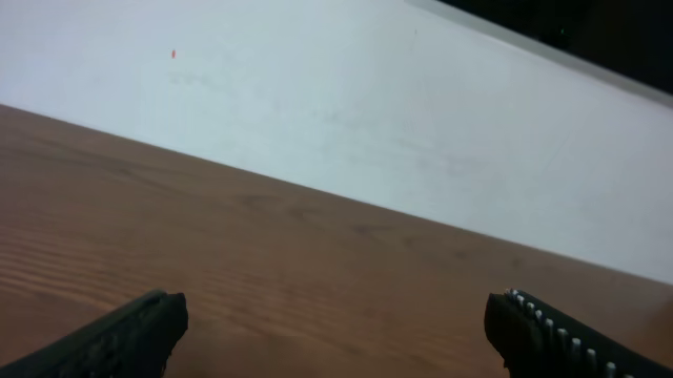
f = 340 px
- How far does the camera sit from the spot at pixel column 67, row 130? Give it in inches. Digits only.
= 21.5
- Of the spot at pixel column 54, row 93 and the spot at pixel column 381, row 360, which one is farther from the camera?
= spot at pixel column 54, row 93
- what is the distance from camera to the spot at pixel column 554, row 237 minus the distance to the spot at pixel column 225, row 149
Give it in inches. Digits only.
= 6.3
- How far back from the lens is the spot at pixel column 37, row 42? Give it in inches. Digits only.
= 19.7
- How much distance separates the camera from the spot at pixel column 616, row 114? Give it in inches. Digits only.
= 25.3
- Distance from the spot at pixel column 67, row 130 to the spot at pixel column 554, row 237? Give it in inches. Digits only.
= 38.2
